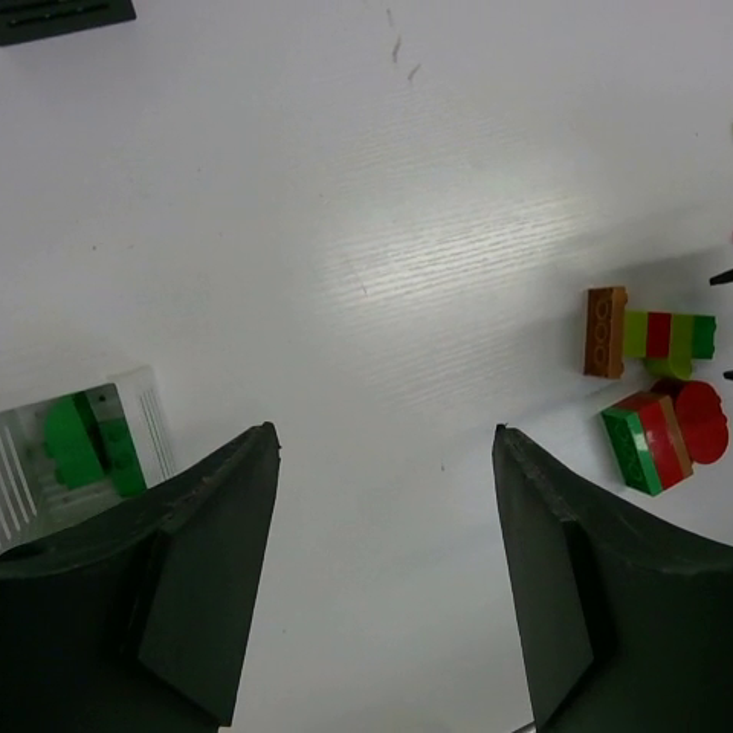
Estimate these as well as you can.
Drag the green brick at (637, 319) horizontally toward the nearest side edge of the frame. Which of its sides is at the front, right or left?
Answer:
right
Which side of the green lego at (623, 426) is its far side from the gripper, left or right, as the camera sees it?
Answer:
right
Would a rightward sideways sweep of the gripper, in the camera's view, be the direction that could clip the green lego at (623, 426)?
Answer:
yes
